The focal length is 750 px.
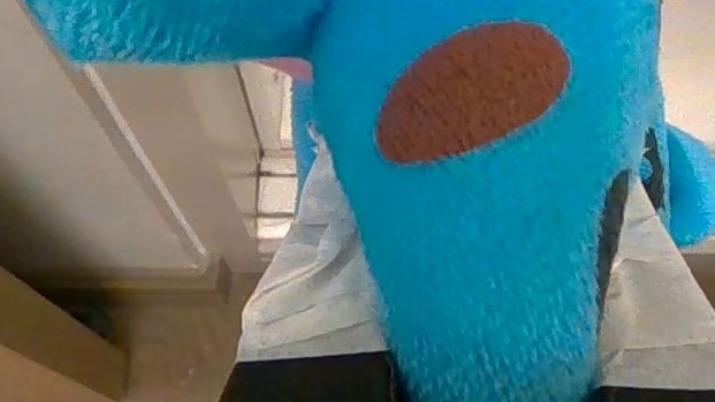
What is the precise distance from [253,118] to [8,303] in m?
0.281

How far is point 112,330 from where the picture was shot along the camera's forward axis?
0.766 meters

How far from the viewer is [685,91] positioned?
76.7 centimetres

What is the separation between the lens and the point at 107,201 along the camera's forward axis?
573 millimetres

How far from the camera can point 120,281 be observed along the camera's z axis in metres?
0.729

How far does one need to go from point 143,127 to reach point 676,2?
0.619 m

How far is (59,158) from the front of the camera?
1.658 ft

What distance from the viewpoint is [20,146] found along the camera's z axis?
0.488 metres

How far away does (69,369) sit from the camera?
1.961 feet

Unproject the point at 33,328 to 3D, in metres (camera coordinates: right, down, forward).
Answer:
(-0.223, 0.087, 0.533)

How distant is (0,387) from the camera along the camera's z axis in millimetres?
618

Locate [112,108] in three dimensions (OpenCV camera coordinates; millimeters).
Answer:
(-150, -57, 460)

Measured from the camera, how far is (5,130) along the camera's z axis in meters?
0.468

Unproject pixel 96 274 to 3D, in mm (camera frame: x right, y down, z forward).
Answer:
(-244, 68, 717)

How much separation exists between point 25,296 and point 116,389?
21.5 cm
